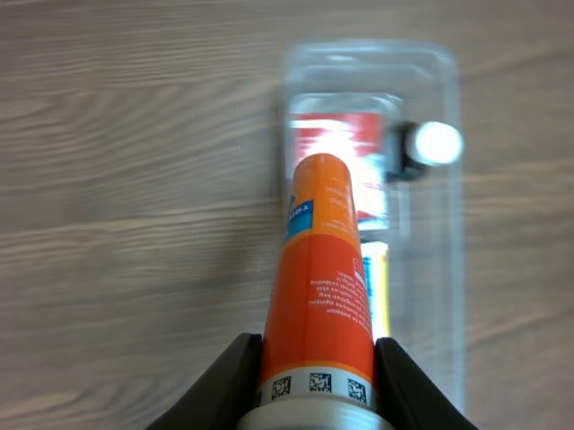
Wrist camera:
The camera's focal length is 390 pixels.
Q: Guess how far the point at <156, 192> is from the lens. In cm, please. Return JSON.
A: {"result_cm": 38.9}
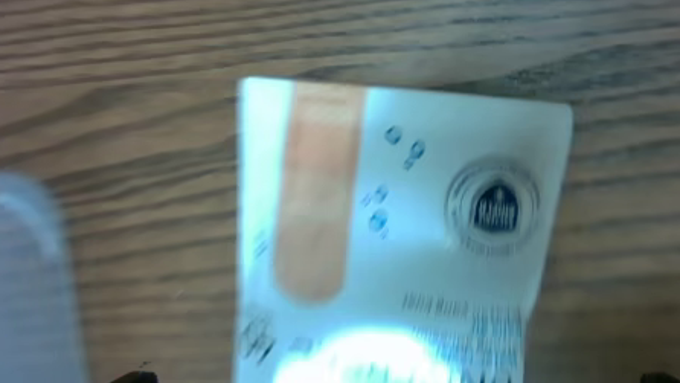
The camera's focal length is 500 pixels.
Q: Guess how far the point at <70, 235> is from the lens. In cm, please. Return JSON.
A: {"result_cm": 19.1}
